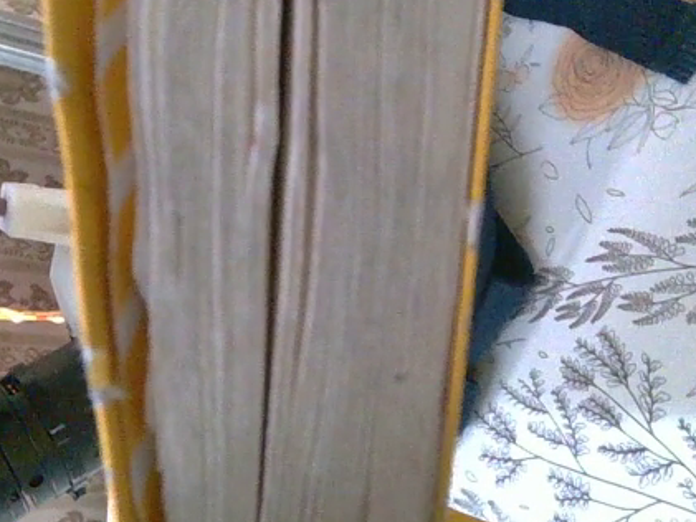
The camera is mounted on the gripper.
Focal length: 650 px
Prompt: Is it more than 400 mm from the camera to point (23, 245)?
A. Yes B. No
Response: A

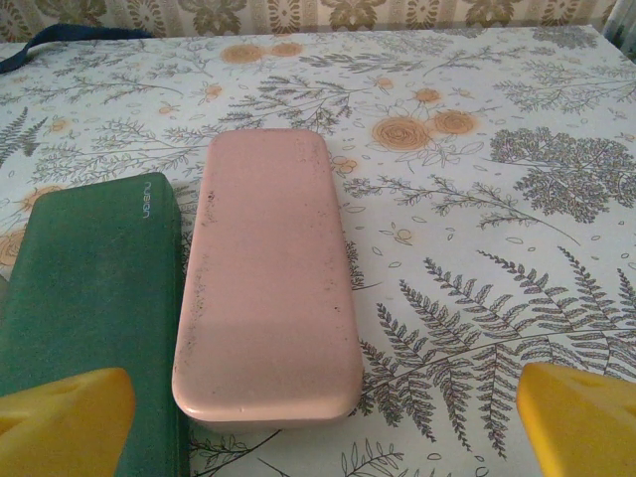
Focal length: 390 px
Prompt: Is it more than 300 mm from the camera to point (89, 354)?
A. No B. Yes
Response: A

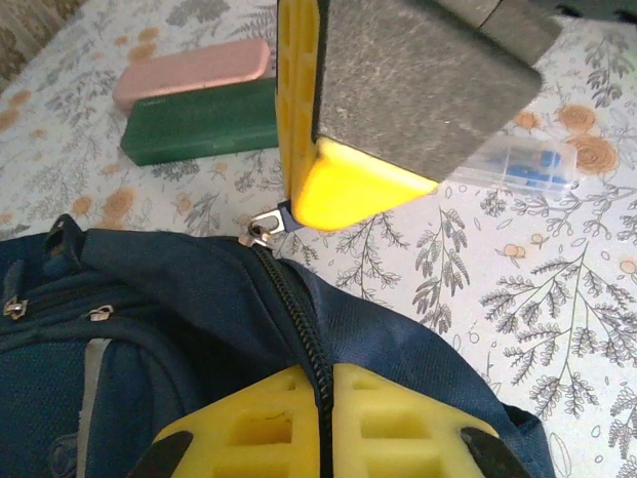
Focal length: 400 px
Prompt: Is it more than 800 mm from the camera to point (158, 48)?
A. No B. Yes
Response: A

